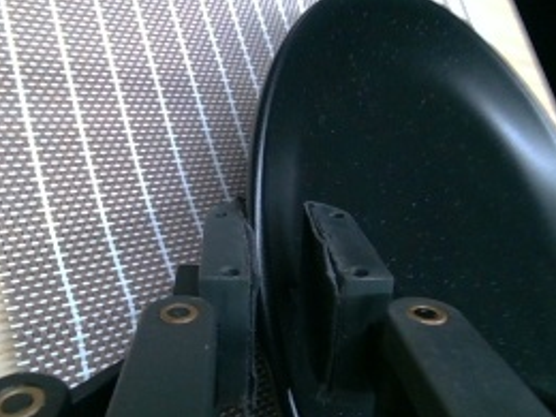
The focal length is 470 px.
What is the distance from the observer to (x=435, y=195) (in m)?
0.201

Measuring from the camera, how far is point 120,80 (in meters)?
0.127

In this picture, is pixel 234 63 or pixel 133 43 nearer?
pixel 133 43

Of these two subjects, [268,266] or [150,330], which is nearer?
[150,330]

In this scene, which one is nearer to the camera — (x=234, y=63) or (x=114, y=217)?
(x=114, y=217)

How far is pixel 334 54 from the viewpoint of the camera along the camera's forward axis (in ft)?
0.587

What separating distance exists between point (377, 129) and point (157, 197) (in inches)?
4.05

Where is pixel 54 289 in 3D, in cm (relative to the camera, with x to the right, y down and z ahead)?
(-5.0, 1.8, 9.9)

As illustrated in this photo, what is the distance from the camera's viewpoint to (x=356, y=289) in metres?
0.076

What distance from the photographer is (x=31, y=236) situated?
0.326 feet

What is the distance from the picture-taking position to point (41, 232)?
0.332ft

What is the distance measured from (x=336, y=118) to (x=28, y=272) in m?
0.119

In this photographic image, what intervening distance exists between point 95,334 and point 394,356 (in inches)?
2.66

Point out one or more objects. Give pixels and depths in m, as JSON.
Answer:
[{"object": "plate", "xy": [445, 178], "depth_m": 0.209}]

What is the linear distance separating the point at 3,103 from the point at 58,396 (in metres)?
0.078

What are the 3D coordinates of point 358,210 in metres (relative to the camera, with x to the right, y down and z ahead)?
(0.028, 0.001, 0.170)

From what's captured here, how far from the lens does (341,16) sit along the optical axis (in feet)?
0.587

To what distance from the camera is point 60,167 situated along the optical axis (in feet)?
0.356
